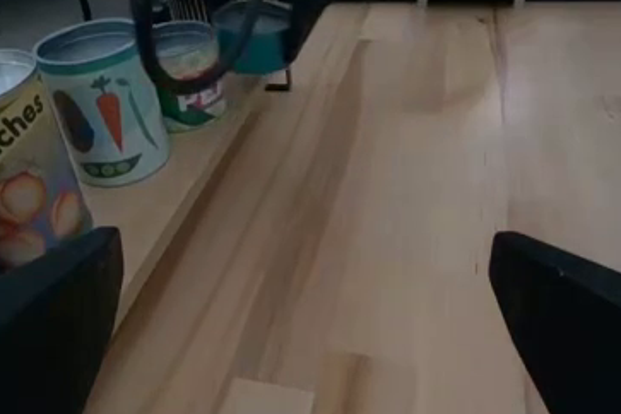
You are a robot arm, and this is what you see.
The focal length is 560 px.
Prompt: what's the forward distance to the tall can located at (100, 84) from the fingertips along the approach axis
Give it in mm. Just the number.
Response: 200

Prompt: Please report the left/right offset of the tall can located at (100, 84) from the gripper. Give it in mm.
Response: left: 102

